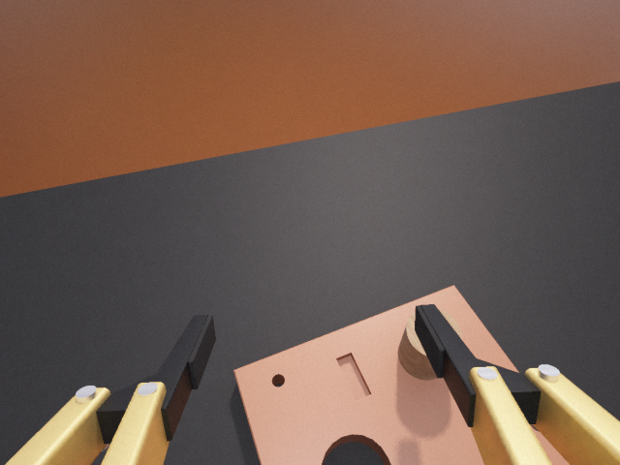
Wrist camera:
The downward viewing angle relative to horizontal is 50°.
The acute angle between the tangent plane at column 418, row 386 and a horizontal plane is 0°.
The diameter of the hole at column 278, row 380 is 5 mm.
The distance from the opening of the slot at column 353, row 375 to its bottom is 3 mm.
